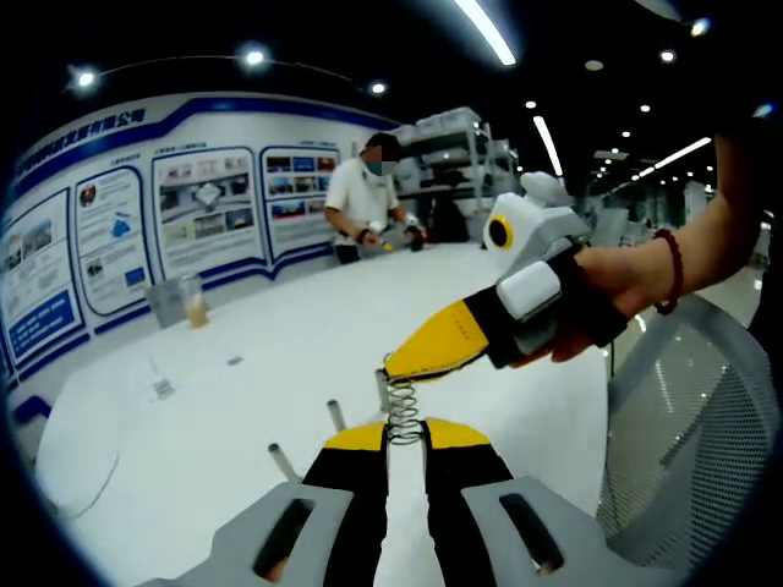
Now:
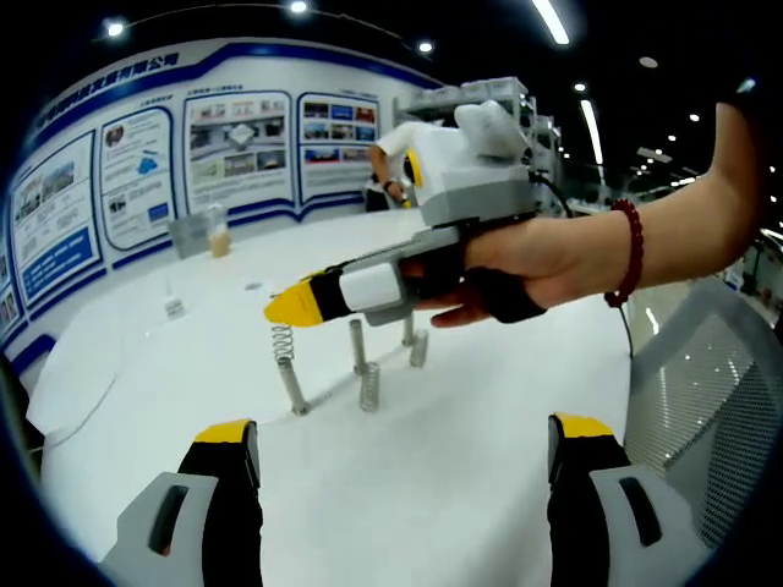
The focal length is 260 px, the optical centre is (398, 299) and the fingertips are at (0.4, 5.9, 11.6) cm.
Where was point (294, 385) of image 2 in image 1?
[286, 465]
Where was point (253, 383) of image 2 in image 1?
[248, 465]
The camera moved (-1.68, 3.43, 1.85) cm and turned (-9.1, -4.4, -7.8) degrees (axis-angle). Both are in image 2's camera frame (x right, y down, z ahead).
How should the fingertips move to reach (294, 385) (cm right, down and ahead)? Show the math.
Match in image 1: (286, 465)
Lens distortion: too large to triangulate
Depth ~ 18.8 cm
Right of the camera ~ -8.3 cm
Down from the camera ~ 6.9 cm
Offset = (right, down, depth) - fingertips = (-8.3, 6.9, 18.8) - (0.4, 5.9, 11.6) = (-8.7, 1.0, 7.2) cm
Between the fingers? no
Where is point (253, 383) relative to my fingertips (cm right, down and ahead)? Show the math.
Match in image 1: (248, 465)
Lens distortion: too large to triangulate
Depth ~ 23.1 cm
Right of the camera ~ -15.0 cm
Down from the camera ~ 8.7 cm
Offset = (right, down, depth) - fingertips = (-15.0, 8.7, 23.1) - (0.4, 5.9, 11.6) = (-15.4, 2.8, 11.5) cm
Between the fingers? no
